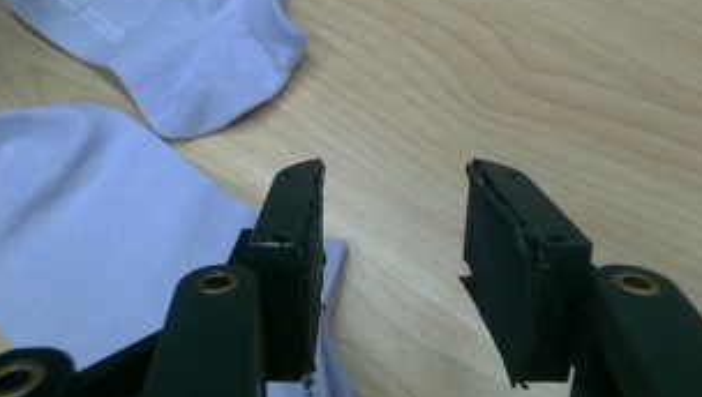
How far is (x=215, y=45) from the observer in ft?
0.67

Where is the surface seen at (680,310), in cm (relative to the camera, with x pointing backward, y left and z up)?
(-6.4, -4.2, -1.4)

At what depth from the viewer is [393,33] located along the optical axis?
0.671 feet

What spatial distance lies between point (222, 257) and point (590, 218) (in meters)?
0.12

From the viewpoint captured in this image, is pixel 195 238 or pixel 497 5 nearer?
pixel 195 238

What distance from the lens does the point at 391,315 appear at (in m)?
0.15

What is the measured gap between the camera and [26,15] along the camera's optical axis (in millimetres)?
227

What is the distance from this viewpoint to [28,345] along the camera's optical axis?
6.39 inches

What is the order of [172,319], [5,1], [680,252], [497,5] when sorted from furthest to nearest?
[5,1], [497,5], [680,252], [172,319]

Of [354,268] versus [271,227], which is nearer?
[271,227]

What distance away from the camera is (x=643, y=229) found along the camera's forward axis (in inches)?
6.21

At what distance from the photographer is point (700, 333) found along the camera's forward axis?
0.06 m

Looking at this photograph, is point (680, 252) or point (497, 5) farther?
point (497, 5)

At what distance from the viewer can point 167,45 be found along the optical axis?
20.4 centimetres

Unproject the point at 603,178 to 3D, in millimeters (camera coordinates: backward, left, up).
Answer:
(-167, -85, 7)

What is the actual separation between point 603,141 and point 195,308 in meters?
0.15

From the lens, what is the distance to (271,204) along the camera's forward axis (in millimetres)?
86

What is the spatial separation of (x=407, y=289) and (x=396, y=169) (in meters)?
0.04

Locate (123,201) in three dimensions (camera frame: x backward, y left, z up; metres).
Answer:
(-0.179, 0.081, -0.001)

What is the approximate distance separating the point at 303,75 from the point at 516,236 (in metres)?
0.14

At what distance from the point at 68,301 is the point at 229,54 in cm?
10.8

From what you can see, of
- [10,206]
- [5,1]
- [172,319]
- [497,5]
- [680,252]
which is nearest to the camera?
[172,319]

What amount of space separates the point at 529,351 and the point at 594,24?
0.17 meters
